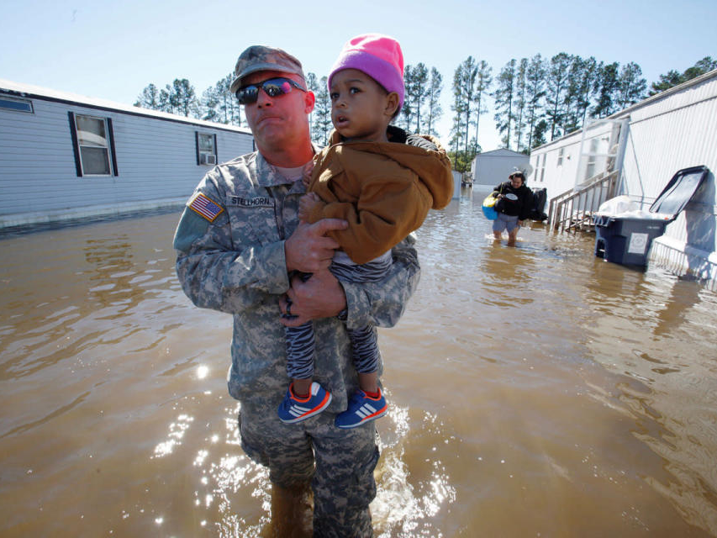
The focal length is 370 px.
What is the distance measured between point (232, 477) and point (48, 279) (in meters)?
5.30

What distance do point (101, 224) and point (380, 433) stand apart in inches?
426

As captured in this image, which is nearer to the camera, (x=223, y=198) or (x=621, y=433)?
(x=223, y=198)

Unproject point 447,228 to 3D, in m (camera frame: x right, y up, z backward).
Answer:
(2.91, 1.34, -12.17)

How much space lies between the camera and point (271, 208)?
66.2 inches

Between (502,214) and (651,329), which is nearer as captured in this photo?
(651,329)

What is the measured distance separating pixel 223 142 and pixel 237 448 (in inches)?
666

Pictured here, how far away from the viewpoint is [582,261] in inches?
320

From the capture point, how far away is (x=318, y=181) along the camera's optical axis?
157 centimetres

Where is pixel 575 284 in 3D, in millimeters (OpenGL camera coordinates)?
(3721, -265, -6380)

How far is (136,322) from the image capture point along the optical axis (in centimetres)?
434

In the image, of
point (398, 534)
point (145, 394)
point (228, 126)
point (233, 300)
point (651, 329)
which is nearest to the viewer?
point (233, 300)

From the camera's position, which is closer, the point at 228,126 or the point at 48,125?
the point at 48,125

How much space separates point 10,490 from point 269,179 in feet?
7.75

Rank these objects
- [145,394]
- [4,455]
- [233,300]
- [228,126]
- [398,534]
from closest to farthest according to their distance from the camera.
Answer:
1. [233,300]
2. [398,534]
3. [4,455]
4. [145,394]
5. [228,126]

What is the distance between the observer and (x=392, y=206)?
143 cm

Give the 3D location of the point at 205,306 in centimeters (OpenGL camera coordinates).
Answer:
(-62, -15, -151)

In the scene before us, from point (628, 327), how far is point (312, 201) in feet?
15.4

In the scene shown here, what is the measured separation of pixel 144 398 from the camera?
301 cm

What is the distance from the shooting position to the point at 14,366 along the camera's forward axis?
336 cm

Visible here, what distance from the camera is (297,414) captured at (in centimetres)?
159

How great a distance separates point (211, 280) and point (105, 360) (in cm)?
285

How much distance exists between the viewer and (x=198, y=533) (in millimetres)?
1961
